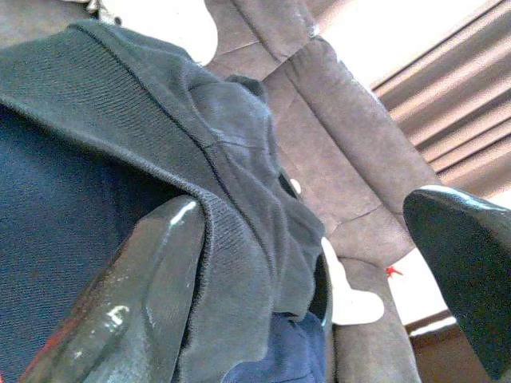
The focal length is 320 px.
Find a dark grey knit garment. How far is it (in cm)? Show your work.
Location: (124, 95)
Edge pixels: (84, 22), (271, 311)
Size in pixels = √((271 - 84)² + (311 - 22)²) = 344 px
Real size ≈ 12.5 cm
Distance = focal length × real size / size in pixels = 320 × 12.5 / 344 = 11.6 cm
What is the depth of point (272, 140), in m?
0.198
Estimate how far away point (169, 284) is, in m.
0.068
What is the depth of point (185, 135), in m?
0.118
